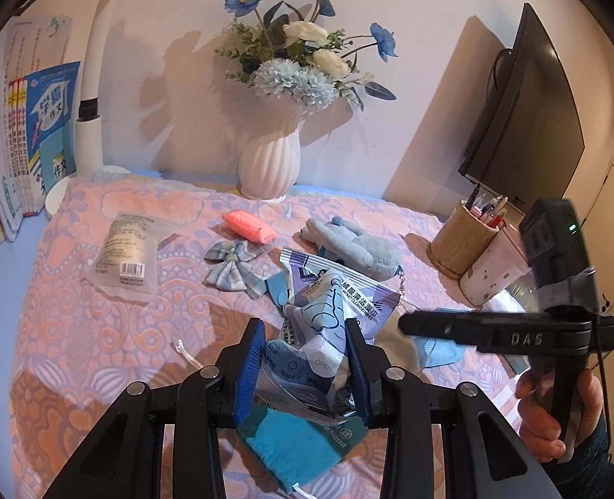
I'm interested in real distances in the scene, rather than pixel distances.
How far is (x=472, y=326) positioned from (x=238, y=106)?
1.379 feet

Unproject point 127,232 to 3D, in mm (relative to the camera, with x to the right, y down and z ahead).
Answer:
(-161, -17, 186)

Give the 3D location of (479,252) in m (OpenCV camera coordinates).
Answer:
(0.295, 0.003, 0.360)

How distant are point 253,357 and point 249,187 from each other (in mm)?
313

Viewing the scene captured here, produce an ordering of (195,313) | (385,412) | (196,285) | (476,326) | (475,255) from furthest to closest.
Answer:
(475,255) → (196,285) → (195,313) → (476,326) → (385,412)

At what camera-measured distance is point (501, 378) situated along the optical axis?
0.249 m

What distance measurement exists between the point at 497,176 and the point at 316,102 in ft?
1.729

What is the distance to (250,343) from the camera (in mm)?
92

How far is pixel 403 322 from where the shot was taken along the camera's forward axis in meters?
0.158

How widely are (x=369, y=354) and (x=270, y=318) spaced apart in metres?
0.155

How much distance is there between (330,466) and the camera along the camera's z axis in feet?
0.404

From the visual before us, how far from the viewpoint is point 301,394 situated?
9.6 cm

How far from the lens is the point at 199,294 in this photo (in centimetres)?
21.9

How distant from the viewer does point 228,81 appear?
12.65 inches

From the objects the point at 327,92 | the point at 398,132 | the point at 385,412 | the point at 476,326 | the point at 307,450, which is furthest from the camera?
the point at 398,132

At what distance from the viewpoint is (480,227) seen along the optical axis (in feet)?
1.105

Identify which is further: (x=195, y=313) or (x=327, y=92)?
(x=327, y=92)

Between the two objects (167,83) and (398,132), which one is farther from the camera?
(398,132)

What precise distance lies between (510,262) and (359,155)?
0.353m

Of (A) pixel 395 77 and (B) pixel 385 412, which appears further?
(A) pixel 395 77

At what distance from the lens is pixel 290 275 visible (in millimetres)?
157

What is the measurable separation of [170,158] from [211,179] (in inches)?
3.45

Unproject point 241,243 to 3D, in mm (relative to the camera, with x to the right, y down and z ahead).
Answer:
(-72, -6, 271)
